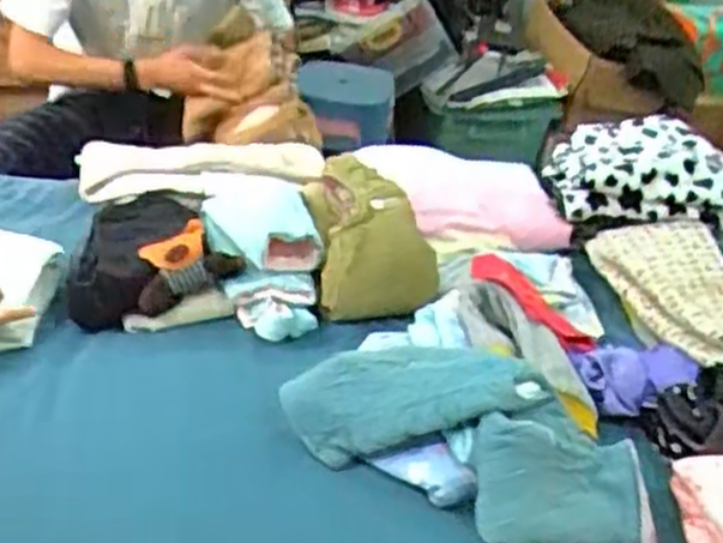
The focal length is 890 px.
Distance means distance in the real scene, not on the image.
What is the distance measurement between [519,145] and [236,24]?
1.021 meters

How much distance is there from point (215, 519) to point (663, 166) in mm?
895

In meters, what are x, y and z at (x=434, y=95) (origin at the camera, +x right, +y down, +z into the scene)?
(0.207, -0.499, 2.519)

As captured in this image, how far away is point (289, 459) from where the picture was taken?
42.96 inches

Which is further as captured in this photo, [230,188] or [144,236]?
[230,188]

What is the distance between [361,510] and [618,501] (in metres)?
0.294

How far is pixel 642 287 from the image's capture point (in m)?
1.317

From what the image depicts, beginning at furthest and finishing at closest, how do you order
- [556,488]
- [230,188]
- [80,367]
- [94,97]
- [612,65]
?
[612,65] > [94,97] > [230,188] > [80,367] > [556,488]

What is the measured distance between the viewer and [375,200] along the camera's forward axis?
1320 mm

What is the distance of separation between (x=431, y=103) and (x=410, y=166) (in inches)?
33.98

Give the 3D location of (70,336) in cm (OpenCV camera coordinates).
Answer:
(-40.0, 8.9, 123.0)

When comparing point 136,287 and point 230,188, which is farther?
point 230,188

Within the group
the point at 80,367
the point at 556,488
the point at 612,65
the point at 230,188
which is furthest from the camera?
the point at 612,65

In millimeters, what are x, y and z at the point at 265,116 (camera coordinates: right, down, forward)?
(-175, -282, 1628)

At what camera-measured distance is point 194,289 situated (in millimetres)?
1247

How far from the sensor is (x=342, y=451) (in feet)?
3.479

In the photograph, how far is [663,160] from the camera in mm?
1460

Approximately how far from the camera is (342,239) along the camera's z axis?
4.113 feet

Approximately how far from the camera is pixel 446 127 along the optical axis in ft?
8.428

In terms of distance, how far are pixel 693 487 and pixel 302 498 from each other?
1.485ft

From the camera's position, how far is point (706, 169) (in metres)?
1.447

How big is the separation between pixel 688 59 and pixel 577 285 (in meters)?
1.268
